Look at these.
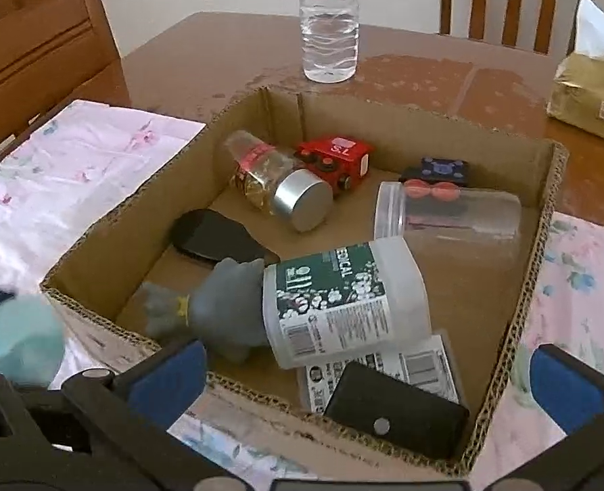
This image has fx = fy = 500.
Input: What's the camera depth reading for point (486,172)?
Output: About 35.5 centimetres.
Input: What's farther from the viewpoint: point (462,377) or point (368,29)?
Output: Point (368,29).
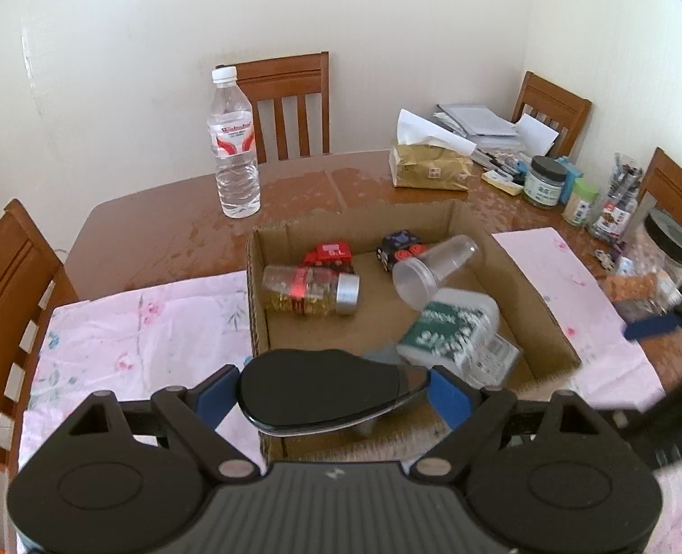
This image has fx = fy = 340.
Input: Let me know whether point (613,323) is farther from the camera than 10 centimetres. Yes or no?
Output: Yes.
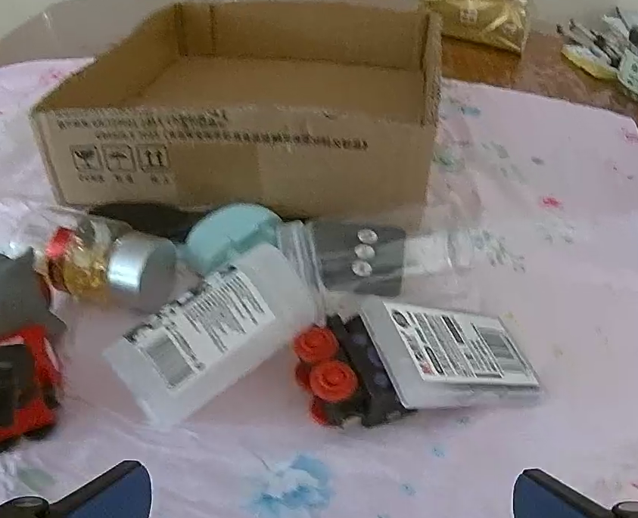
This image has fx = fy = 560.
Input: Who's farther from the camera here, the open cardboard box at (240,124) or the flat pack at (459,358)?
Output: The open cardboard box.
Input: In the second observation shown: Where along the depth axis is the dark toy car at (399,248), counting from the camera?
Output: About 36.4 centimetres.
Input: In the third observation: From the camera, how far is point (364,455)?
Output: About 23.6 centimetres.
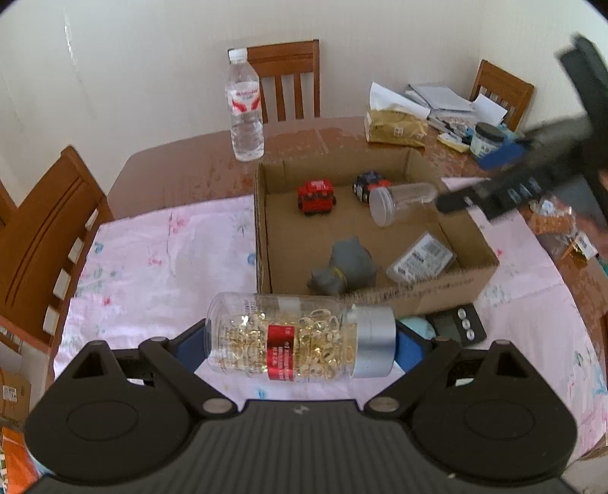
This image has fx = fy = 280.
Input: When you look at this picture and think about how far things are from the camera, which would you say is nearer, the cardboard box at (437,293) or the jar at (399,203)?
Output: The cardboard box.
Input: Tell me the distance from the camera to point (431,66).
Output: About 109.8 centimetres.
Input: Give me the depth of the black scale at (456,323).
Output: About 28.0 centimetres.
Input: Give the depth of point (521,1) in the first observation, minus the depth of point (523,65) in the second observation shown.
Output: -15.6 centimetres.
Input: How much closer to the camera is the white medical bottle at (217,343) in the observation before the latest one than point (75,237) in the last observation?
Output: 22.7 centimetres.
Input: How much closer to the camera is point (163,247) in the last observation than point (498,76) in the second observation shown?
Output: 80.6 centimetres.
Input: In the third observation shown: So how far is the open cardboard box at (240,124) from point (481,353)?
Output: About 17.6 centimetres.
